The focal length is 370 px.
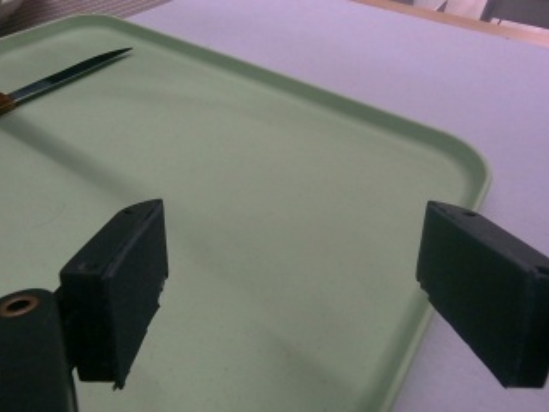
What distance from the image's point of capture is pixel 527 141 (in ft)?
0.83

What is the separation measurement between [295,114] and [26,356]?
228 mm

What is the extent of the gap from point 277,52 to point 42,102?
19.4 centimetres

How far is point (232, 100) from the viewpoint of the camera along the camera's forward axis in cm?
26.7

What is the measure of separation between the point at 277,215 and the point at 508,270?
0.13 meters

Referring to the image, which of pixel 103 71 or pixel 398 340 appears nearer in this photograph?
pixel 398 340

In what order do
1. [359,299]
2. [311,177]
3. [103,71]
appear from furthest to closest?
[103,71] > [311,177] > [359,299]

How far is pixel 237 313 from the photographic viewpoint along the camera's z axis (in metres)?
0.15

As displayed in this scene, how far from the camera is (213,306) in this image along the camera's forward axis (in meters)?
0.16

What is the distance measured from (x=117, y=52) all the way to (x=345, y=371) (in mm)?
294

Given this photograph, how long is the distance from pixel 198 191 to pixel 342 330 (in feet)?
0.34

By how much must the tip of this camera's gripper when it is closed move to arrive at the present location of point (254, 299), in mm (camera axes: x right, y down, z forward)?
(-12, 34, 47)

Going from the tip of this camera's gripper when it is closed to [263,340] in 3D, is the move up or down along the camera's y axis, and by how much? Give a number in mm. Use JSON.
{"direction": "down", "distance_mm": 47}

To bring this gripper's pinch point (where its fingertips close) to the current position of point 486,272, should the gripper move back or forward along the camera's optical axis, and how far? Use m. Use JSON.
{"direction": "back", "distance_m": 0.035}

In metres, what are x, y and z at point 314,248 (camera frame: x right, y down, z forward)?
(0.019, 0.020, 0.180)

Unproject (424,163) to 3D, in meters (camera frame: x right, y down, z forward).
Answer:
(0.089, -0.025, 0.225)

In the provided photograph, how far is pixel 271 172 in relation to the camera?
21.6 cm

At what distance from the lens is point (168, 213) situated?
7.51 inches

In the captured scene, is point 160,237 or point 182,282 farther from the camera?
point 182,282

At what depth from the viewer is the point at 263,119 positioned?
0.825 feet

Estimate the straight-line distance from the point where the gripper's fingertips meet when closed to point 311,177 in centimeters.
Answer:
10.6

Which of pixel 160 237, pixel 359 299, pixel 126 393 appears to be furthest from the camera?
pixel 359 299

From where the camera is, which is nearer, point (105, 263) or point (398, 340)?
point (105, 263)

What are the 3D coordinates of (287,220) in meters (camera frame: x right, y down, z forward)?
(0.006, 0.007, 0.191)

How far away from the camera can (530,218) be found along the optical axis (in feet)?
0.67

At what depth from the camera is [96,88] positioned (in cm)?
27.2

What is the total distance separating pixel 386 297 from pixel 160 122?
17.7 cm
